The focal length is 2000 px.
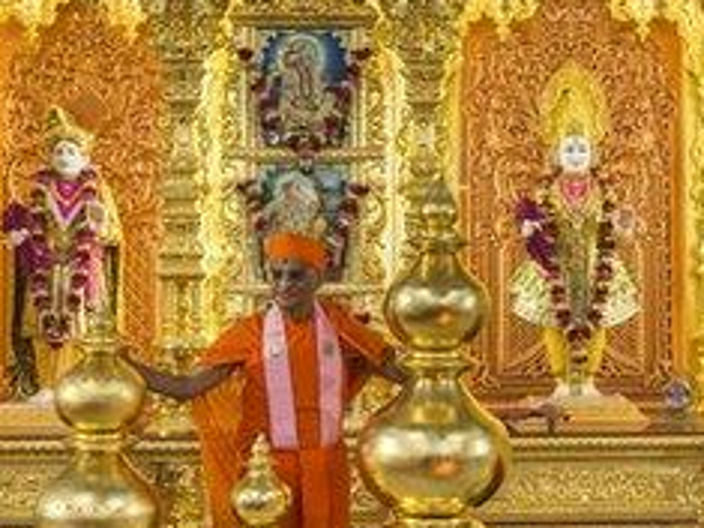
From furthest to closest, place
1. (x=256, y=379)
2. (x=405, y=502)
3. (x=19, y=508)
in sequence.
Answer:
1. (x=19, y=508)
2. (x=256, y=379)
3. (x=405, y=502)

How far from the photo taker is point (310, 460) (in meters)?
6.87

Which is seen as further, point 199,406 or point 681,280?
point 681,280

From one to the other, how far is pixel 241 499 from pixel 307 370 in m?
1.86

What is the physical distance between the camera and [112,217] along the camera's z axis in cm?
1181

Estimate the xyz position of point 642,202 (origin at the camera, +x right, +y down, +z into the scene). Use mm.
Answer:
(1740, -370, 11920)

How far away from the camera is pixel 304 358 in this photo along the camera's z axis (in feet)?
23.1

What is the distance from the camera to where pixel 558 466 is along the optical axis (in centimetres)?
1089

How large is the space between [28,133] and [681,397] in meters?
4.13

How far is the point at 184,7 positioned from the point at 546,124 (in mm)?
2256

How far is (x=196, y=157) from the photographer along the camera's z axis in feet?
37.1

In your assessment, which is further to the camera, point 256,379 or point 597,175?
point 597,175

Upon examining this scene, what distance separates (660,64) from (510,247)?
1430mm

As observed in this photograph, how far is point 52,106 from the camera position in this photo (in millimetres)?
12005

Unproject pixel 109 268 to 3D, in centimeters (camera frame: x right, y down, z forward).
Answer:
(-140, 3, 1178)

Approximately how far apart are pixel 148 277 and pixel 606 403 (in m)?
2.87

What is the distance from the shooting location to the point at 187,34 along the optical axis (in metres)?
11.2

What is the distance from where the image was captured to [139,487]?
16.7 ft

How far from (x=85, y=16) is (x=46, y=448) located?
2.68m

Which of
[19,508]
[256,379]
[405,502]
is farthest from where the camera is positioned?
[19,508]

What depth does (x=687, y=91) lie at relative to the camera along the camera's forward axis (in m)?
11.9

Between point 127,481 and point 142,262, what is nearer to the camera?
point 127,481

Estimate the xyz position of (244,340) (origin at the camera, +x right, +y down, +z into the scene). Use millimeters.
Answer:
(-380, 271, 7173)
